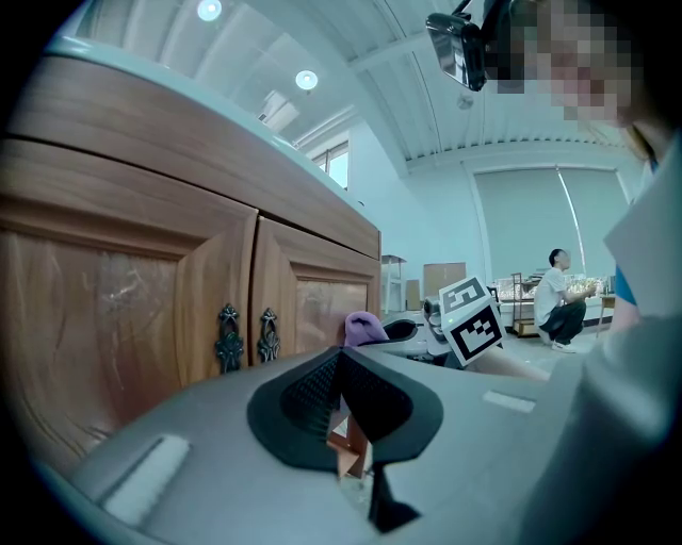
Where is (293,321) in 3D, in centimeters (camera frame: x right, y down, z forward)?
(-4.9, 5.7, 15.8)

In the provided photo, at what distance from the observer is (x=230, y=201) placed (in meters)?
0.11

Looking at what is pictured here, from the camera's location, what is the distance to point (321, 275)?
0.652ft

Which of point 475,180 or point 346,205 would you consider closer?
point 346,205

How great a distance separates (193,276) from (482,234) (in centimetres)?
296.8

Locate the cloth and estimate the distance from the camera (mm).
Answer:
[364,326], 224 mm

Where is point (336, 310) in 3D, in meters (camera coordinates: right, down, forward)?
(-0.006, 0.062, 0.227)

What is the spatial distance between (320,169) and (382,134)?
2487mm

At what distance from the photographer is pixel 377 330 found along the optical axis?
0.22 meters

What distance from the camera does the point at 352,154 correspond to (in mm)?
3377

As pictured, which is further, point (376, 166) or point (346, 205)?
point (376, 166)

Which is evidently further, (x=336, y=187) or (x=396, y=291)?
(x=396, y=291)

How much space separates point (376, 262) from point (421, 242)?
2.52 meters

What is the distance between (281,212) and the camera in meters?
0.15

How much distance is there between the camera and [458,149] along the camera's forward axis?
6.700ft

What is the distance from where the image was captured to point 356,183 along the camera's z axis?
3264 mm

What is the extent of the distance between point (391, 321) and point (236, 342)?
8.86 inches

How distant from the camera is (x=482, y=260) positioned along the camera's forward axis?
1.95 metres
